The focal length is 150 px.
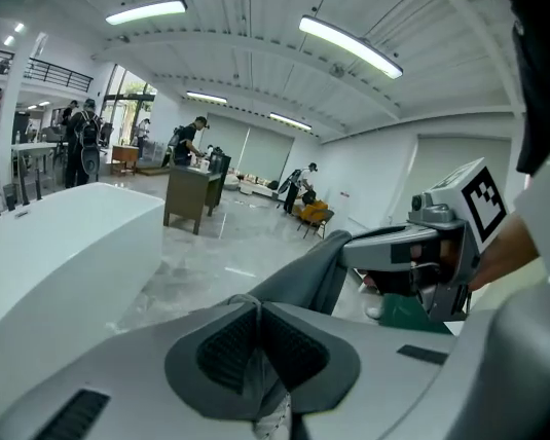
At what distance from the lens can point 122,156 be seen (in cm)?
265.3

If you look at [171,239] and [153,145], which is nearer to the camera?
[171,239]

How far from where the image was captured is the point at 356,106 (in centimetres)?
268.6

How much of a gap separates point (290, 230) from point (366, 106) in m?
2.99

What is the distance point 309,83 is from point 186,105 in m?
4.00

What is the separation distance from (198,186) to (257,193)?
4309 millimetres

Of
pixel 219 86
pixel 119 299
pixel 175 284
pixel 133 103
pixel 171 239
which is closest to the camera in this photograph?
pixel 119 299

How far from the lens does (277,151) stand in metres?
4.93

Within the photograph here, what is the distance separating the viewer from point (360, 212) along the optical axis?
3032mm

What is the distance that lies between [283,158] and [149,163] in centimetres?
450.8

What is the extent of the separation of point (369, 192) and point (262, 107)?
11.982ft

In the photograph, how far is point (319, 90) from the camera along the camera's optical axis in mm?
2640

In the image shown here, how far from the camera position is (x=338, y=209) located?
3387 millimetres

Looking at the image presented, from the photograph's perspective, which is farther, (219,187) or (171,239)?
(219,187)

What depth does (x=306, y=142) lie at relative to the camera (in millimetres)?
4955

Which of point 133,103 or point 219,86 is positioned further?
point 133,103

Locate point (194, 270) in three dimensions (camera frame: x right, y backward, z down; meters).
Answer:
(-0.693, -1.209, 0.447)

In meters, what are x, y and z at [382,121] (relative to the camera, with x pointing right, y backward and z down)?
(2.229, -2.598, -1.982)

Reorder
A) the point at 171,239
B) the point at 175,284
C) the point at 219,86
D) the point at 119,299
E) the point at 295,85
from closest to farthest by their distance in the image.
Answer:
the point at 119,299, the point at 175,284, the point at 171,239, the point at 295,85, the point at 219,86

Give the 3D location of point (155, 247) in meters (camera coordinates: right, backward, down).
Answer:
(-0.885, -0.957, 0.202)

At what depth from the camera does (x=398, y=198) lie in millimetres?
2342

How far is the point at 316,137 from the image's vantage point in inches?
193.95

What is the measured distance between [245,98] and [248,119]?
0.95 m
